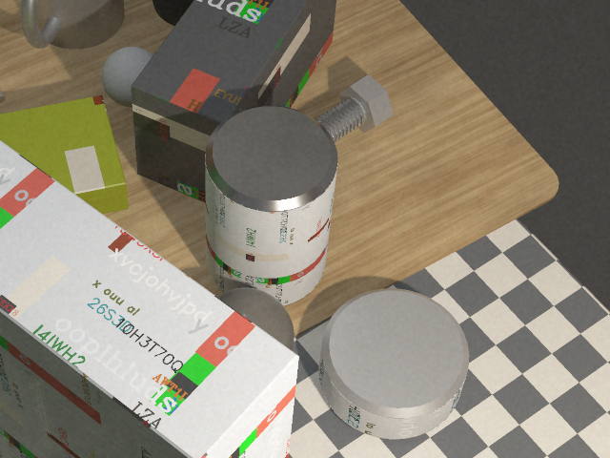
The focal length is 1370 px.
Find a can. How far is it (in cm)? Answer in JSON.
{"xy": [393, 363], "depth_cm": 78.0}
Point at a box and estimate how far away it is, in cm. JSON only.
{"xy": [221, 78], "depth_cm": 81.8}
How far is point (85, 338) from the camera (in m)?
0.479
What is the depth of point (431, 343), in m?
0.788
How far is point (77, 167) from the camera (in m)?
0.850
